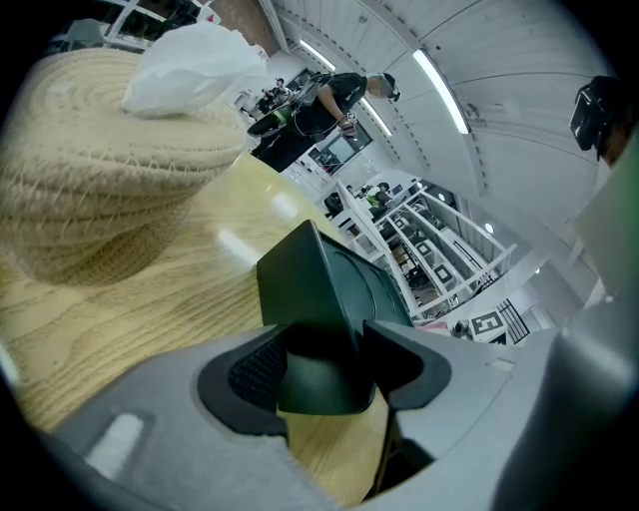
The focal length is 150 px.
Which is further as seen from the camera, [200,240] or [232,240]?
[232,240]

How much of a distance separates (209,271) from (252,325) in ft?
0.201

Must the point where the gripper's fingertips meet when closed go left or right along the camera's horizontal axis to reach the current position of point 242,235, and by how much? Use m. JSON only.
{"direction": "left", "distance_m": 0.103}

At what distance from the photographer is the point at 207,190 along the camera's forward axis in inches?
5.96

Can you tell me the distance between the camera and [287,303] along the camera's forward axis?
4.80 inches

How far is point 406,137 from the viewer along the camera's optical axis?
10.130 feet

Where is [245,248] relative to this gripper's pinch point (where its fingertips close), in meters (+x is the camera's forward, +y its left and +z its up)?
(0.052, 0.095, 0.059)

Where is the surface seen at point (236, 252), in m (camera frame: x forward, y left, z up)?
(0.149, 0.091, 0.000)

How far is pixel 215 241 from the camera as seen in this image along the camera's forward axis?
133mm

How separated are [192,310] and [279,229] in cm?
17.3

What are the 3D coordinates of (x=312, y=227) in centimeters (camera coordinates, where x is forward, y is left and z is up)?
(13.6, 0.9, 2.3)

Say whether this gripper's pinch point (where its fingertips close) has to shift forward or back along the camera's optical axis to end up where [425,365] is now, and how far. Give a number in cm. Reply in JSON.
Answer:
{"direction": "back", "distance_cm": 5.3}

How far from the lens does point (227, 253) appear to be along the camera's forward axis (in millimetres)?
139

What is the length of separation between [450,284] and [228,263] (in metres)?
2.159

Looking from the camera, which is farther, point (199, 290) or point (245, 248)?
point (245, 248)

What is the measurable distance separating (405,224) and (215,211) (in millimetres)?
3164

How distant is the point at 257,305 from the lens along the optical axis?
0.136 m

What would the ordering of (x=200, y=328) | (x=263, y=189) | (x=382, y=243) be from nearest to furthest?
1. (x=200, y=328)
2. (x=263, y=189)
3. (x=382, y=243)

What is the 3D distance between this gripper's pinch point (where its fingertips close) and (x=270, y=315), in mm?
58

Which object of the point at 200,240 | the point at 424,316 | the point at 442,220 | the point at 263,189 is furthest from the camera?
the point at 442,220

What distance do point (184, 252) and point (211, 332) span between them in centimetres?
7.1

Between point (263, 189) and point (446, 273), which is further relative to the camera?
point (446, 273)

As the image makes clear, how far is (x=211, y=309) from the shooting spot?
0.100m

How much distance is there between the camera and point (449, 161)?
7.940 feet

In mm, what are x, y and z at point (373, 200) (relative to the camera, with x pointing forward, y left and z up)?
(1417, -524, 524)

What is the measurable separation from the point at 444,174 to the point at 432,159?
0.495 metres

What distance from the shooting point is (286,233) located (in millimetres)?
246
